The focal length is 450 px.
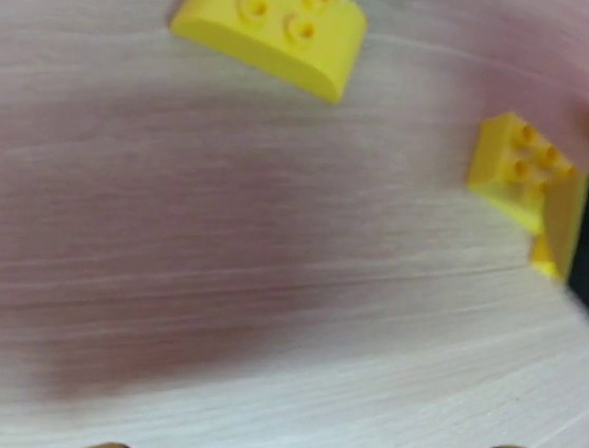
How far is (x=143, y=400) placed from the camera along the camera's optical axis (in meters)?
0.125

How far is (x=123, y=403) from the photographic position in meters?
0.123

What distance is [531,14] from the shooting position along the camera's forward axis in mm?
193

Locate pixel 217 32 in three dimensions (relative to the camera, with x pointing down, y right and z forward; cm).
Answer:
(-5.9, -2.4, 12.7)

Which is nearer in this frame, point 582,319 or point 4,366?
point 4,366

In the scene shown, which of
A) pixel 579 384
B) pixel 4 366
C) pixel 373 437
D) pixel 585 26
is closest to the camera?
pixel 4 366

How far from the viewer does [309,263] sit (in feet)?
0.476

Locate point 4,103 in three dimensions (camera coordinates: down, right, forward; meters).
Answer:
(-0.041, -0.094, 0.117)

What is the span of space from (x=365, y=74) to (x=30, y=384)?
0.156 meters

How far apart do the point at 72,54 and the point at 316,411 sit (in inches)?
5.71

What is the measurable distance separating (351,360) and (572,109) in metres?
0.175

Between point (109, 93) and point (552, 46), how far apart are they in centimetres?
21.6

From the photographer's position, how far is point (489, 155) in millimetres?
161

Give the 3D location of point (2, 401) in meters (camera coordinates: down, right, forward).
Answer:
(0.055, -0.094, 0.110)

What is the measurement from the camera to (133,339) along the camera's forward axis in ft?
0.413

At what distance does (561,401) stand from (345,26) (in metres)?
0.200

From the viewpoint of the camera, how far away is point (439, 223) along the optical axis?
0.162 m

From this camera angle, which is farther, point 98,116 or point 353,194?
point 353,194

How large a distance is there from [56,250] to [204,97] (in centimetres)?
6.6

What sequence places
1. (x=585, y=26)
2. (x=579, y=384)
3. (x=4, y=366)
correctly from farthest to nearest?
(x=585, y=26) → (x=579, y=384) → (x=4, y=366)

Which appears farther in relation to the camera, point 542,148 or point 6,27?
point 542,148

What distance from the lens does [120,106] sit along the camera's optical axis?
129 mm

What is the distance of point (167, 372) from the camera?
128 millimetres
